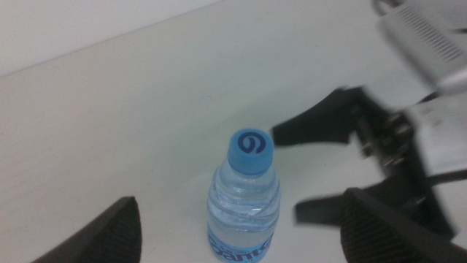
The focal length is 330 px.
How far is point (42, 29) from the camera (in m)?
0.51
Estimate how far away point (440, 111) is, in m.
0.23
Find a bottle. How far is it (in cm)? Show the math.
Pixel: (244, 196)
Opposite edges: (208, 195), (279, 195)
Apparent span = 279 - 208 = 71 px
Physical span ≈ 5.9 cm
Depth = focal length · physical span / apparent span = 330 · 5.9 / 71 = 27.4 cm
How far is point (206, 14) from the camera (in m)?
0.65
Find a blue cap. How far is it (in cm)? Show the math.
Pixel: (252, 145)
Opposite edges: (248, 174), (252, 129)
Apparent span = √((252 - 248)² + (174 - 129)²) = 45 px
Physical span ≈ 3.2 cm
Depth = focal length · physical span / apparent span = 330 · 3.2 / 45 = 23.5 cm
